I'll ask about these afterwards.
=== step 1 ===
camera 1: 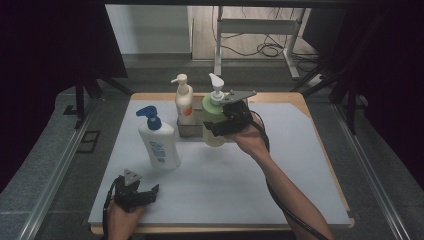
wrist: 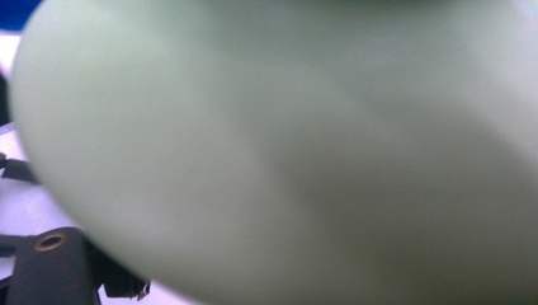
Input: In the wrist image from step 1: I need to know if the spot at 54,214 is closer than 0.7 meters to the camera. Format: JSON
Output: {"result": true}
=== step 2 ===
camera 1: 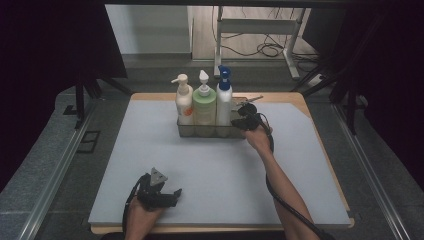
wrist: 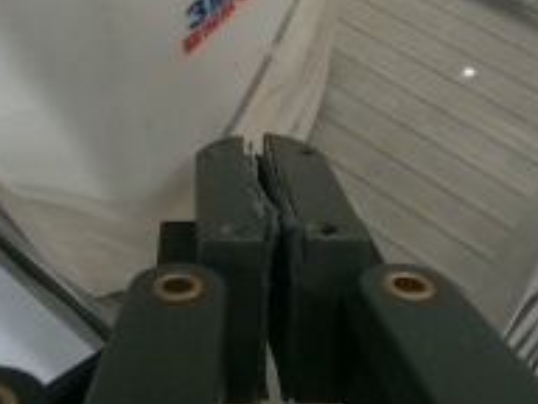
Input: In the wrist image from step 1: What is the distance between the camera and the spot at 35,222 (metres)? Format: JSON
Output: {"result_m": 0.286}
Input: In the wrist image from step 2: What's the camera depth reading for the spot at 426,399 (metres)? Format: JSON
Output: {"result_m": 0.058}
